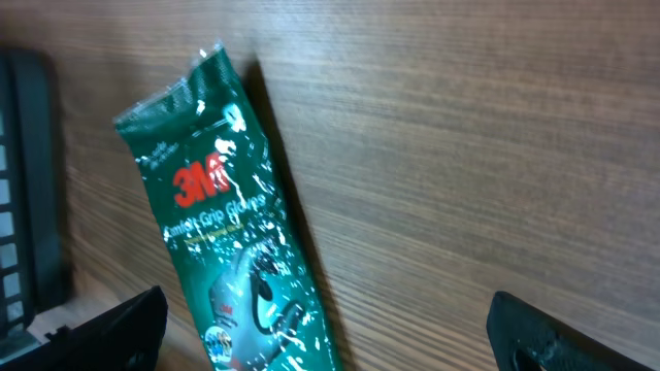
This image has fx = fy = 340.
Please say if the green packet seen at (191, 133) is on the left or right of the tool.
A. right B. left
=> B.
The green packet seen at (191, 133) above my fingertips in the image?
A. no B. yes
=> B.
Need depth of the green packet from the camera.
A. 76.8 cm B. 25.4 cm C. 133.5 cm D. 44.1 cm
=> B.
